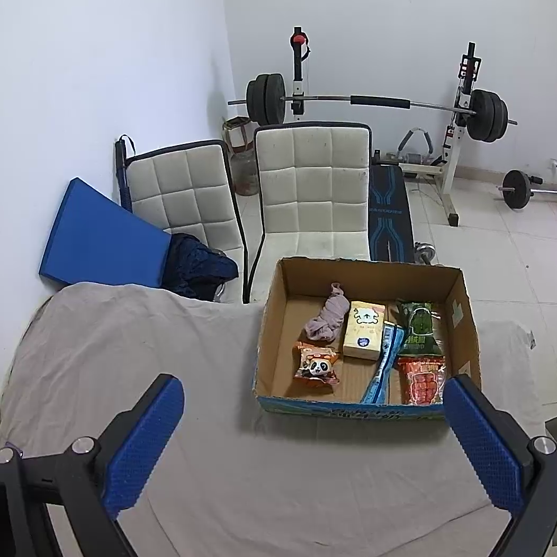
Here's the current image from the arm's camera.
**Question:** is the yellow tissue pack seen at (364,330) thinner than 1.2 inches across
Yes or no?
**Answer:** No.

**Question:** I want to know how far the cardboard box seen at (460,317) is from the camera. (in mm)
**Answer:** About 517 millimeters.

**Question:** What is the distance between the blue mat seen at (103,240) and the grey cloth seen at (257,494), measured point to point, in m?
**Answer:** About 0.781 meters.

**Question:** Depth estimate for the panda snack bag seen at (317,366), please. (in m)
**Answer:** About 0.497 meters.

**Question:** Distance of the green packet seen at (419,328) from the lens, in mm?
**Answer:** About 544 millimeters.

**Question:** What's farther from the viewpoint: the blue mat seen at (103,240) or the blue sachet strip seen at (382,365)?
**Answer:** The blue mat.

